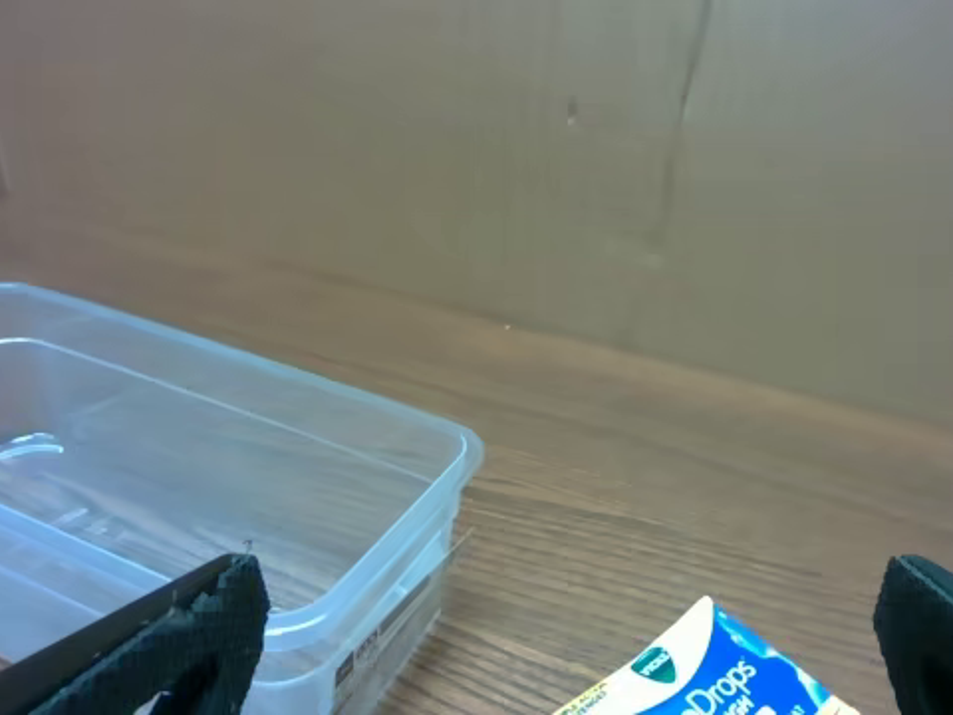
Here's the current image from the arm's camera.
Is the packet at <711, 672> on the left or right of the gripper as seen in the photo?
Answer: Right, I think.
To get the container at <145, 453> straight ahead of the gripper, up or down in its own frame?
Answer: Go down.
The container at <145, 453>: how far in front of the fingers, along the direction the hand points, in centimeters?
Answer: Roughly 24 cm ahead of the tips.
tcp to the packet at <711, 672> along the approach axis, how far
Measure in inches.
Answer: I'd say 5 in.
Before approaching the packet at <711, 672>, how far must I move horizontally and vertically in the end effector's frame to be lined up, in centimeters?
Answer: The gripper should go 6 cm to the right and 17 cm down.
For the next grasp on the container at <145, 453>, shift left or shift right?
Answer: Left.
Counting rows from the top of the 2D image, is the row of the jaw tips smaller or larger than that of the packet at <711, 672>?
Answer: The row number is smaller for the jaw tips.
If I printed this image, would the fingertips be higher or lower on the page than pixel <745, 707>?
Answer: The fingertips are higher in the image.
